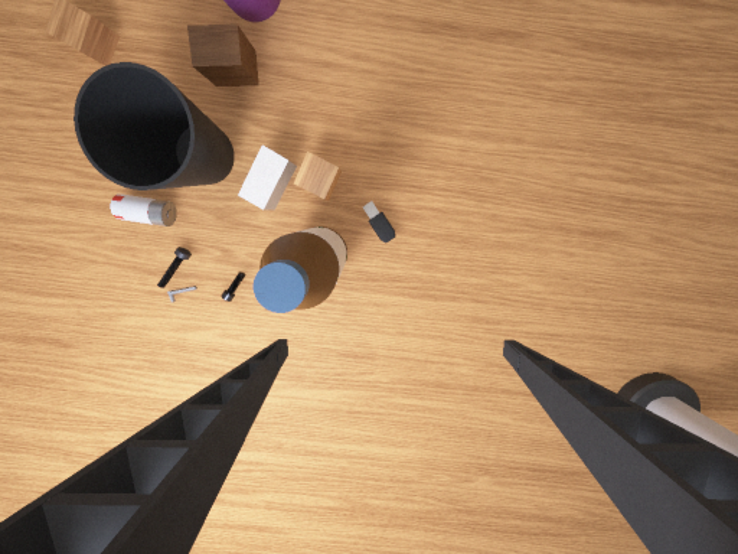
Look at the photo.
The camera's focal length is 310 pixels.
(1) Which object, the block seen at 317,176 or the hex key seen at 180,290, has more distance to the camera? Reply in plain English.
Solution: Comparing the hex key seen at 180,290 and the block seen at 317,176, the more distant object is the hex key.
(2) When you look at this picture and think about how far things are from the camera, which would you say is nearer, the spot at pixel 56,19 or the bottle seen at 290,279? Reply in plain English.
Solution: Between the bottle seen at 290,279 and the spot at pixel 56,19, the nearer to the camera turns out to be the bottle seen at 290,279.
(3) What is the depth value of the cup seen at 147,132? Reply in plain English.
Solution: The cup seen at 147,132 sits 0.279 m from the camera.
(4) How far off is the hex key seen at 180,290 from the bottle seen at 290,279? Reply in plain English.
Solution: The estimated distance from the hex key seen at 180,290 to the bottle seen at 290,279 is 0.235 m.
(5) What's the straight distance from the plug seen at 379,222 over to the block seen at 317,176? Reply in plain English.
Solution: The distance from the plug seen at 379,222 to the block seen at 317,176 is 0.076 m.
